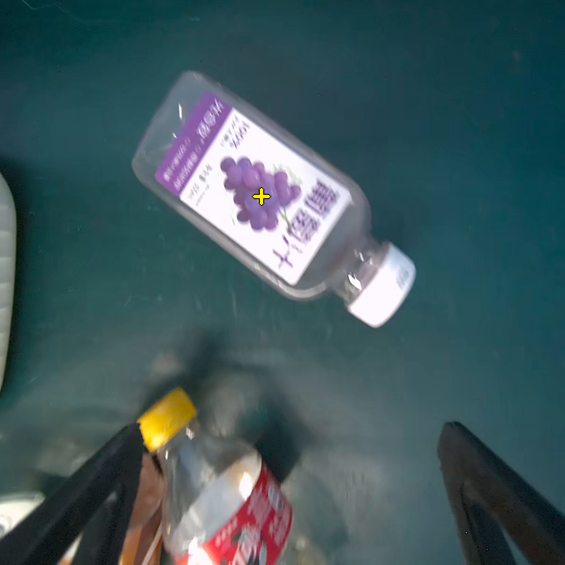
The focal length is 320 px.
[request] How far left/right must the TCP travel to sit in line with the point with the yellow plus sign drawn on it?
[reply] left by 1.0 cm
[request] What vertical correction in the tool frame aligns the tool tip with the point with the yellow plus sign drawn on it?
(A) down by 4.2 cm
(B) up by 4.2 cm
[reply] B
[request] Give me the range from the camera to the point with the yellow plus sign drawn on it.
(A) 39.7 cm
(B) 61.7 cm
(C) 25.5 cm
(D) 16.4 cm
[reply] D
